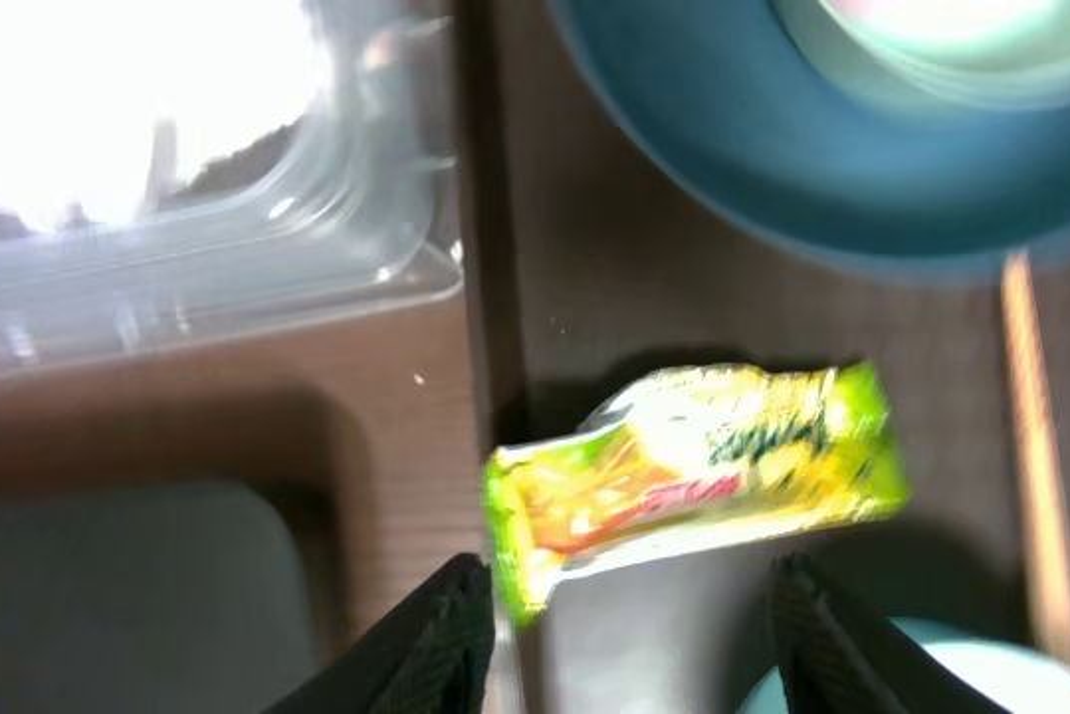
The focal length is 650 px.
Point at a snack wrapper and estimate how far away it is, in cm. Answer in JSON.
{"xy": [732, 455], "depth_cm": 20.3}
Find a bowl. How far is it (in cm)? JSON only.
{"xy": [904, 199], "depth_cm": 19.8}
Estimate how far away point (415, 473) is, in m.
0.213
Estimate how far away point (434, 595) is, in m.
0.078
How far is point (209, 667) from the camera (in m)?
0.209
